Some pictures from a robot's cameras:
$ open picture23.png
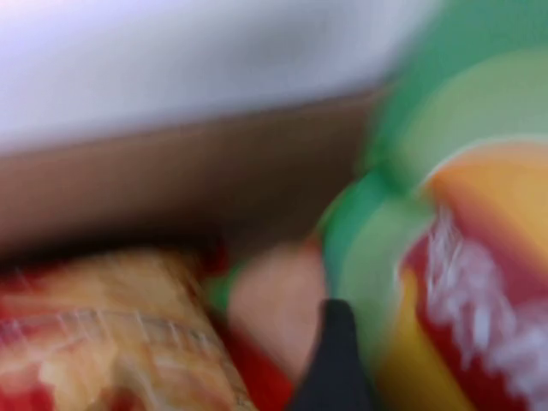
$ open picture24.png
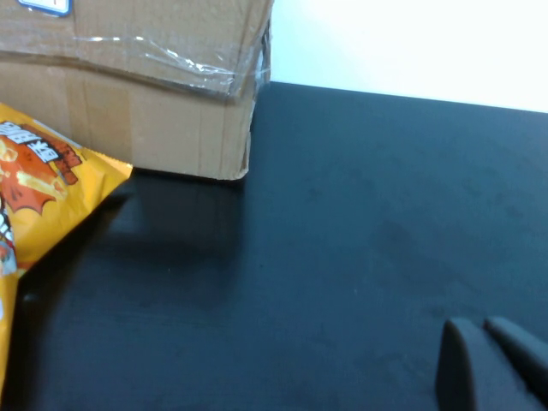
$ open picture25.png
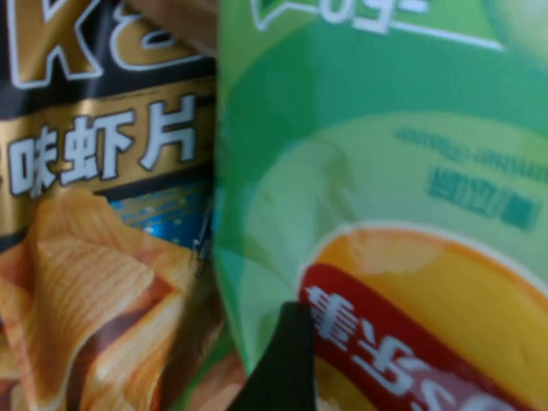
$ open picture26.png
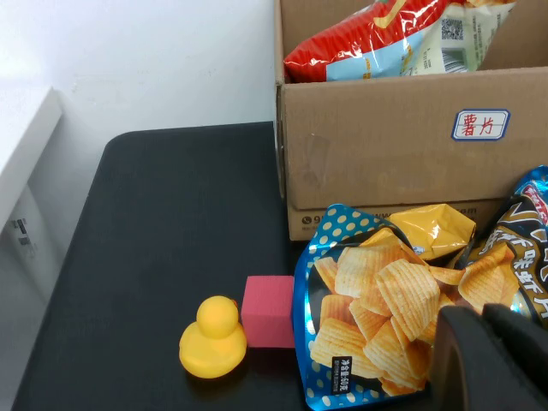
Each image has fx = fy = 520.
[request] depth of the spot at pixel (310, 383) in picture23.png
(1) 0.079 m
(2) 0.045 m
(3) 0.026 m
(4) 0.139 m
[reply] (1)
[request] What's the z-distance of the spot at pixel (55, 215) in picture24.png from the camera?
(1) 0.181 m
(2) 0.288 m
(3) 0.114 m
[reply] (2)
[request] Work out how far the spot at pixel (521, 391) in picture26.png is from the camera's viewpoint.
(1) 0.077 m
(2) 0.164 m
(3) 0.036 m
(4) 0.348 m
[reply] (1)
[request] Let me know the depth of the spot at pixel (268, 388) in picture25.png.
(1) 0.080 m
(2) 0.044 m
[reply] (1)
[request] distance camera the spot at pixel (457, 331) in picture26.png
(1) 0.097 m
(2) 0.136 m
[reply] (1)
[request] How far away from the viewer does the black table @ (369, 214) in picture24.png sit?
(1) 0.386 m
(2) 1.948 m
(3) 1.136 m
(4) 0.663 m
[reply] (1)
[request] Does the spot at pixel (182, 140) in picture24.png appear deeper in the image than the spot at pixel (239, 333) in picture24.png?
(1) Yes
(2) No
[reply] (1)
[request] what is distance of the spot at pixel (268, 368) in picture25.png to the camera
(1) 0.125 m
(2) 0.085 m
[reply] (2)
